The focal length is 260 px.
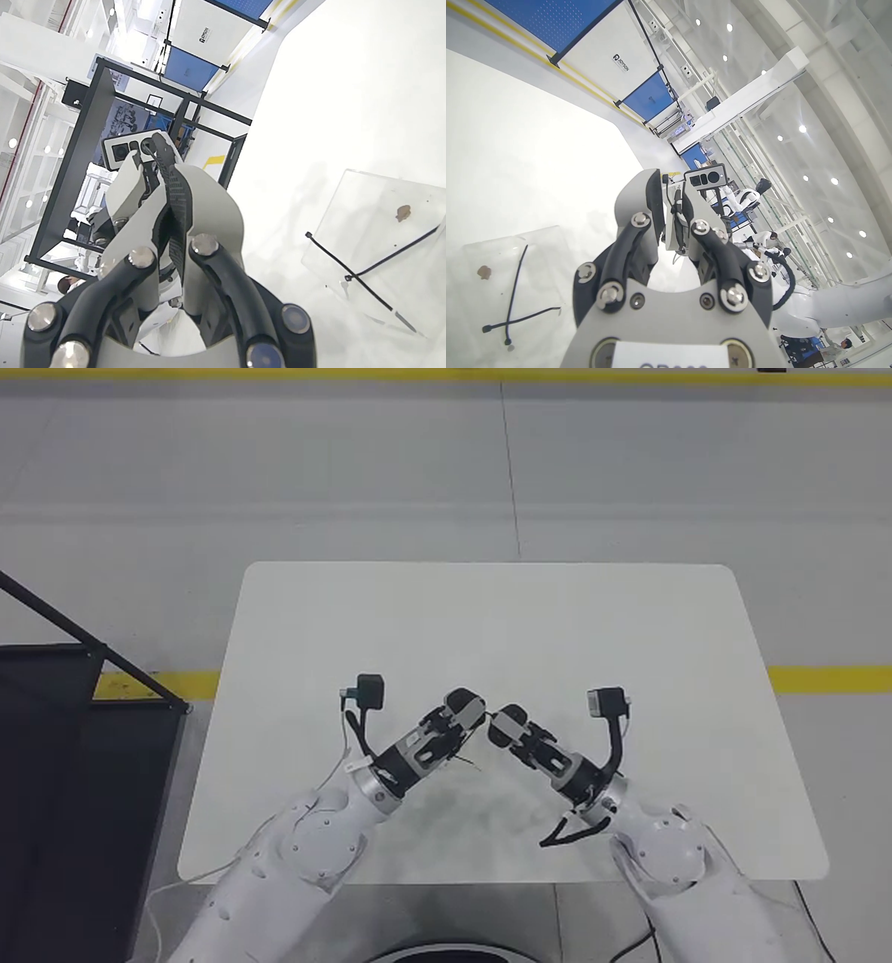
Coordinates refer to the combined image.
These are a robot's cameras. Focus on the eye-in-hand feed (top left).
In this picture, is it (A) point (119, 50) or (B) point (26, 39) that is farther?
(A) point (119, 50)

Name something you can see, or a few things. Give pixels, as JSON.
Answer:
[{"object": "clear sheet", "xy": [389, 205]}]

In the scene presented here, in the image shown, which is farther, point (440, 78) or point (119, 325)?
point (440, 78)

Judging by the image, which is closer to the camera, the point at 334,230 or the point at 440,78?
the point at 440,78

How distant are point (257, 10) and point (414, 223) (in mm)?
1886

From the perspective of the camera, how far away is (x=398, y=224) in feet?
0.783

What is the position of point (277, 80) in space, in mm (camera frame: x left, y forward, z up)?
(-116, 580, 226)

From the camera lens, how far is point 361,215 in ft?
0.900

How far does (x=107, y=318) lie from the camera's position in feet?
0.216

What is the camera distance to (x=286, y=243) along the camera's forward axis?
36.4 centimetres

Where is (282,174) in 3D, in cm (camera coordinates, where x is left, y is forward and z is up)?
(-8.9, 43.0, 1.7)

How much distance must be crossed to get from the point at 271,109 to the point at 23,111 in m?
3.902

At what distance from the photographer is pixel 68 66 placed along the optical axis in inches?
80.33

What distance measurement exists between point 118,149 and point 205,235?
198mm

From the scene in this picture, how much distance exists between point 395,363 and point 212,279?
0.655ft

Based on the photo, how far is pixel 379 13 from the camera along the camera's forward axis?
34.3 centimetres

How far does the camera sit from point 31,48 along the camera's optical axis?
1.901m

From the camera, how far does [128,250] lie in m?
0.087
